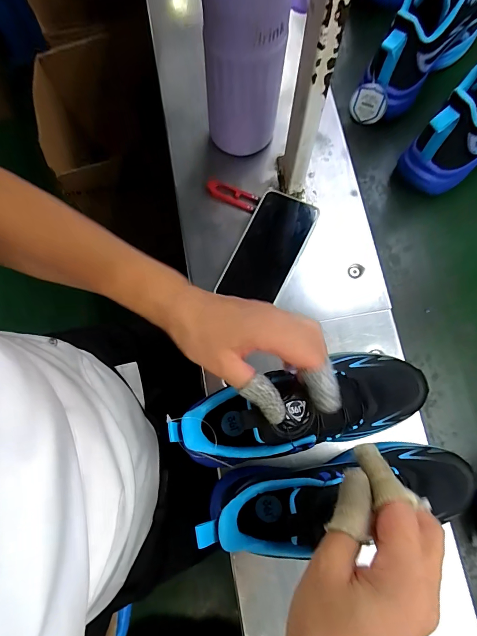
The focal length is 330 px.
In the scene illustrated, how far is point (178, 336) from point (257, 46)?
30.8 cm

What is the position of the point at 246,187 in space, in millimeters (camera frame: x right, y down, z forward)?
(6, -160, 490)

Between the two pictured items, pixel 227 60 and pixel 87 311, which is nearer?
pixel 227 60

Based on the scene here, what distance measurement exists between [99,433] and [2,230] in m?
0.17

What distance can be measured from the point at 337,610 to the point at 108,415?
0.750 feet

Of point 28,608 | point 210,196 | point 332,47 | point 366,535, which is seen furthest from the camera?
point 210,196

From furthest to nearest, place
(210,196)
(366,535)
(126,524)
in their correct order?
(210,196) > (126,524) > (366,535)

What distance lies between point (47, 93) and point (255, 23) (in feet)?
2.83

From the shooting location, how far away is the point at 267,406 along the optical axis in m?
0.24

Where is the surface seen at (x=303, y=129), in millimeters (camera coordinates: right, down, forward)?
(62, -181, 392)

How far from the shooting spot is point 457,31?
51.5 centimetres

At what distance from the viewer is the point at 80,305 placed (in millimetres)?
458

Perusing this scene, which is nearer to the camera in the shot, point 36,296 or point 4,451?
point 4,451

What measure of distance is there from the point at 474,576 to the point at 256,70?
22.92 inches

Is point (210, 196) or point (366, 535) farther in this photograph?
point (210, 196)

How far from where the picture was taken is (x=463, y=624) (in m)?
0.46

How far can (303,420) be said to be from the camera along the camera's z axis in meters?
0.26

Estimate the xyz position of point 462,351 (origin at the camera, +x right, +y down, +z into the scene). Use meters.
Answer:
(0.266, 0.052, 0.422)

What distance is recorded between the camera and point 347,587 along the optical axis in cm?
15.1

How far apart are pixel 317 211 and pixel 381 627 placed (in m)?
0.42

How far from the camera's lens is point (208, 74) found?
44.6 cm

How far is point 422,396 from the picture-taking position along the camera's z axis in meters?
0.34

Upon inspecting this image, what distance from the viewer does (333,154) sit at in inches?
19.84
